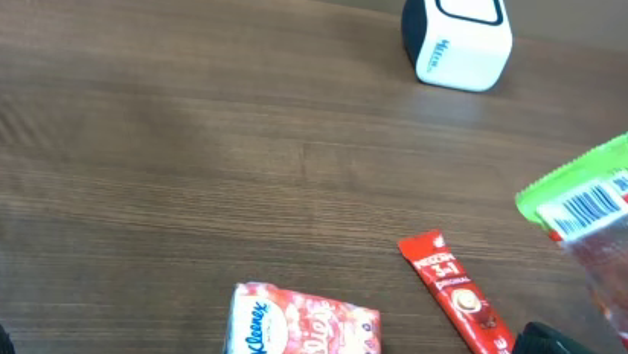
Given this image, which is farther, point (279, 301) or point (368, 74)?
point (368, 74)

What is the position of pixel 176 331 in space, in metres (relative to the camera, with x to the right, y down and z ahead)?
(-0.070, 0.078, 0.246)

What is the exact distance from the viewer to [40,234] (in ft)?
0.87

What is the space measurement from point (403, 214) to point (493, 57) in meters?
0.22

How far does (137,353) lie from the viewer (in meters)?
0.23

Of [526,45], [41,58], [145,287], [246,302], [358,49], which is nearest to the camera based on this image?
[246,302]

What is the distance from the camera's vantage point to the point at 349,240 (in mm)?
325

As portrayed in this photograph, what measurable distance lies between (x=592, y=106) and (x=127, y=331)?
533 millimetres

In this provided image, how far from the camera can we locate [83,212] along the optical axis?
0.927 ft

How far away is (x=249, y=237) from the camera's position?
0.30 meters

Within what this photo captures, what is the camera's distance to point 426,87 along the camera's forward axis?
501mm

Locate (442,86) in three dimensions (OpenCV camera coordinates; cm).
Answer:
(12.8, -9.1, 51.1)

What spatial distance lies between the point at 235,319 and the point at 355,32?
0.41m

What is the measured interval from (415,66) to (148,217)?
0.32 meters

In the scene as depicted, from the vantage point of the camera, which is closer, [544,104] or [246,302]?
[246,302]

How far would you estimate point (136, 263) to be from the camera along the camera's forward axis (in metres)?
0.27

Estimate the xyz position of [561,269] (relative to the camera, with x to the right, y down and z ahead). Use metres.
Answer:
(0.170, 0.064, 0.358)

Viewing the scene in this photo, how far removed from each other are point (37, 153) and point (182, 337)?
16.1cm

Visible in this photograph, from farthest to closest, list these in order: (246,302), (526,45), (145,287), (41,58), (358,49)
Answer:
(526,45), (358,49), (41,58), (145,287), (246,302)

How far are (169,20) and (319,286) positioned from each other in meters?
0.32

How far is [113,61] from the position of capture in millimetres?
403

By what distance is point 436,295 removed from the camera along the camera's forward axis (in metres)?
0.30

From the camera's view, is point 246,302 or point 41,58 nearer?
point 246,302
